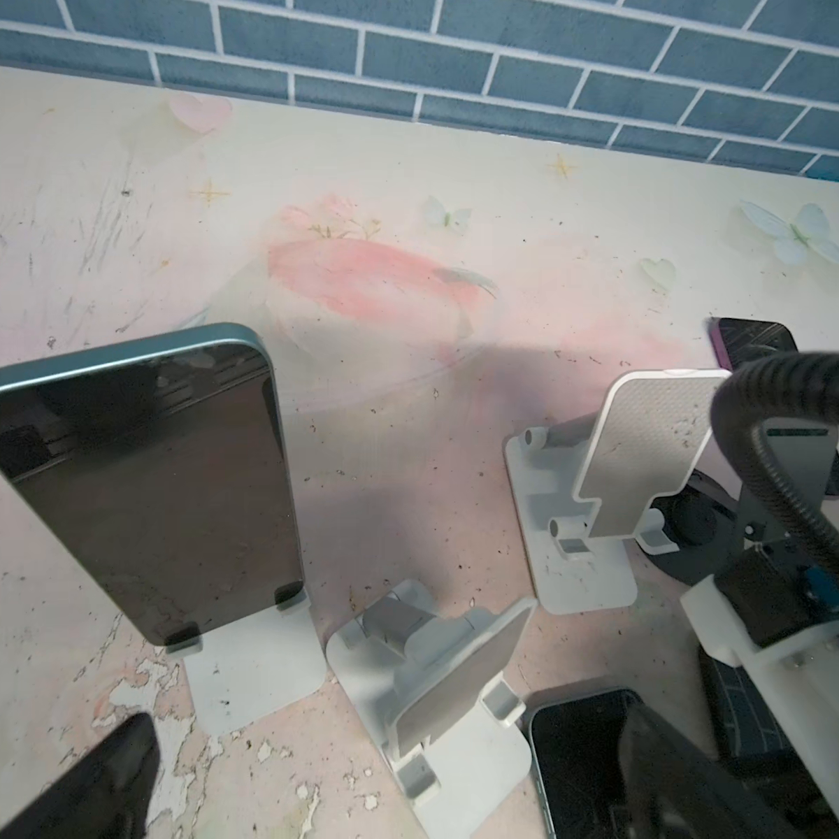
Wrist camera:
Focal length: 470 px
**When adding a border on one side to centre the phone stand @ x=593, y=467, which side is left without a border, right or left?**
left

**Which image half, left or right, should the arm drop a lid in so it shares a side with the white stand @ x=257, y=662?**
left

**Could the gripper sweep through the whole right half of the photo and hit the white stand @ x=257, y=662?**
no

